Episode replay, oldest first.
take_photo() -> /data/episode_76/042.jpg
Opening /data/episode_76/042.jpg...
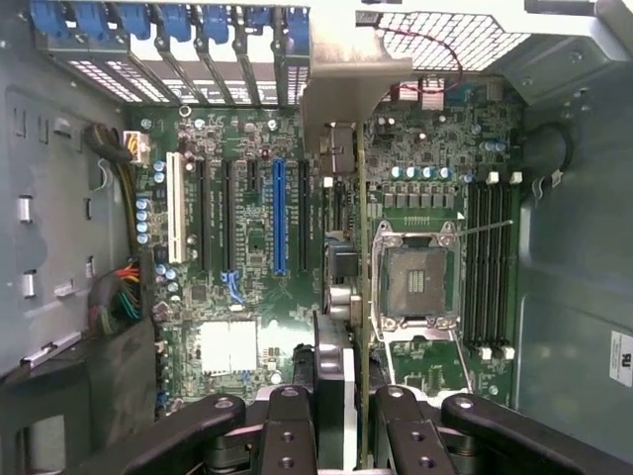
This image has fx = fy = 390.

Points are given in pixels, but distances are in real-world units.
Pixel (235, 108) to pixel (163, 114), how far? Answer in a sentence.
My estimate is 5.8 centimetres.

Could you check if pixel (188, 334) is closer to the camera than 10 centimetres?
No.

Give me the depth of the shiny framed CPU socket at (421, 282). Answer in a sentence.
That's 33.2 centimetres.

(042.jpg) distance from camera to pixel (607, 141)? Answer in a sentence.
It's about 23.7 centimetres away.

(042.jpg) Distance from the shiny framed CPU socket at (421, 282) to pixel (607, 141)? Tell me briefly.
~16.2 centimetres

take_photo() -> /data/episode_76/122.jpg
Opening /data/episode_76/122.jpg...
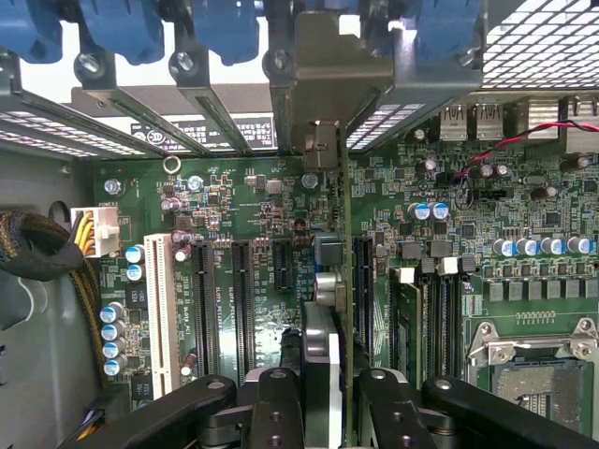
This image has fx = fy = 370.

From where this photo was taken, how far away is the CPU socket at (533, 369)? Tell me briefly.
Somewhere near 19.7 centimetres.

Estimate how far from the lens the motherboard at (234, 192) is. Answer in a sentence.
The motherboard at (234, 192) sits about 18.9 centimetres away.

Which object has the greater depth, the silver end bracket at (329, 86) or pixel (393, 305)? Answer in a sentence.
Pixel (393, 305) is farther.

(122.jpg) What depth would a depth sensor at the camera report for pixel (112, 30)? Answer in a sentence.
Its depth is about 6.7 centimetres.

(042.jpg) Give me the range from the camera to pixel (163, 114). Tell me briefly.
Estimated at 30.9 centimetres.

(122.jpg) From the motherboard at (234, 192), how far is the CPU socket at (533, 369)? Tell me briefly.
Somewhere around 18.7 centimetres.

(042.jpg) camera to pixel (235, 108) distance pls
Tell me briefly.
Looks like 31.3 centimetres.

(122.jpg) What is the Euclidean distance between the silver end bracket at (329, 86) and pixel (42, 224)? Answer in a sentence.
It's about 13.1 centimetres.

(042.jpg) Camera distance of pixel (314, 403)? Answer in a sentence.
It's roughly 11.0 centimetres from the lens.

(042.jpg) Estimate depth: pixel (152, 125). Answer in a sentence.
Its depth is about 30.9 centimetres.

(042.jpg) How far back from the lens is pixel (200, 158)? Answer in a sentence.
Pixel (200, 158) sits about 31.3 centimetres away.

